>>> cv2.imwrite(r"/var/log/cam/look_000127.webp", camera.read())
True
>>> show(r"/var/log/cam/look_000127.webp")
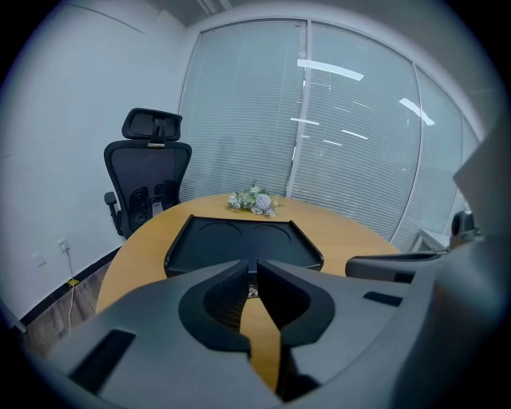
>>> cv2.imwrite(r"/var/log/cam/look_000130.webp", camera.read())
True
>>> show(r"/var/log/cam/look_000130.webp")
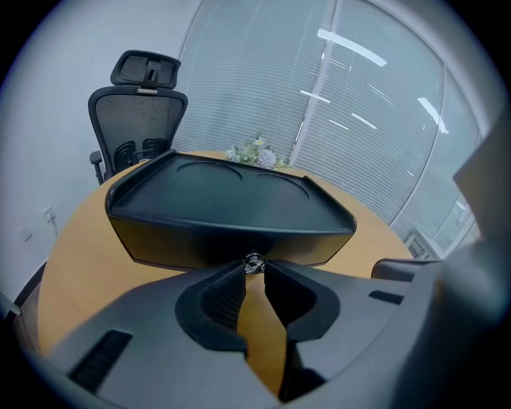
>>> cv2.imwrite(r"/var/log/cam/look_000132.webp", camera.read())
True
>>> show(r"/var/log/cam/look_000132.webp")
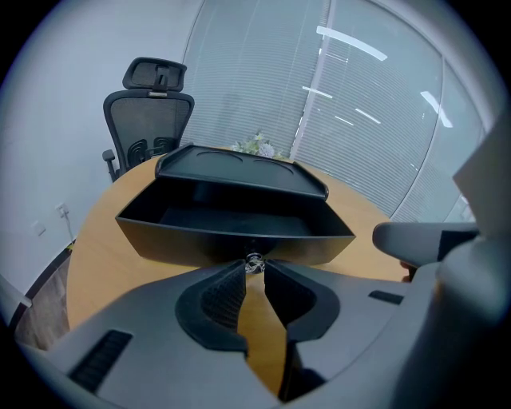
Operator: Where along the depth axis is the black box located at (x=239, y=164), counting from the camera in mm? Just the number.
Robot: 180
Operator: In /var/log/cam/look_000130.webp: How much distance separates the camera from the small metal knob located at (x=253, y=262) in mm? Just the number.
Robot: 102
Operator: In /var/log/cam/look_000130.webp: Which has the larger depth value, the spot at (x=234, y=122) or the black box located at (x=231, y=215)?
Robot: spot at (x=234, y=122)
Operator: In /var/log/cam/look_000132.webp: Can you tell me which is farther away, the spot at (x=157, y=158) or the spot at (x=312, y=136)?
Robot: spot at (x=312, y=136)
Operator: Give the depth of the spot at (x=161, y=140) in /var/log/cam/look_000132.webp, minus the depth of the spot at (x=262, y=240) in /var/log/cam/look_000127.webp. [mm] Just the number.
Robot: 370
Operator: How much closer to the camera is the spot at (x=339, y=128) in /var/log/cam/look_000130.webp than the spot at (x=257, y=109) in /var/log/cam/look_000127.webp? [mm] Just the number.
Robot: 154
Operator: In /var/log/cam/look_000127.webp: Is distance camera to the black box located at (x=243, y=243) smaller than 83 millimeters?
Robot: No.
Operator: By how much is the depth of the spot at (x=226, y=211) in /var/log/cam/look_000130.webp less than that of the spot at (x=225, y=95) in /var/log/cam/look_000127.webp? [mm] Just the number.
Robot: 623
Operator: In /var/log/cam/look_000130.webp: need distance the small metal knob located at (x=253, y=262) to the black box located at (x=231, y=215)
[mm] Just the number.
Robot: 47
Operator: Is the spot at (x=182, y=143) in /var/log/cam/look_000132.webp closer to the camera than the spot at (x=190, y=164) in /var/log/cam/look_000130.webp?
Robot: No.
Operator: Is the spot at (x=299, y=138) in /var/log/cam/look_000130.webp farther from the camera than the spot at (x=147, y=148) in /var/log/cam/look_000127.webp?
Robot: Yes.
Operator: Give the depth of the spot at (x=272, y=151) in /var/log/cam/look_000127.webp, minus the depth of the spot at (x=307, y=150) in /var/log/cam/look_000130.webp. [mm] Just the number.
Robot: 110
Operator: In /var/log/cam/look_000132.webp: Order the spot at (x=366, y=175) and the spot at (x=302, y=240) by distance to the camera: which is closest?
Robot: spot at (x=302, y=240)
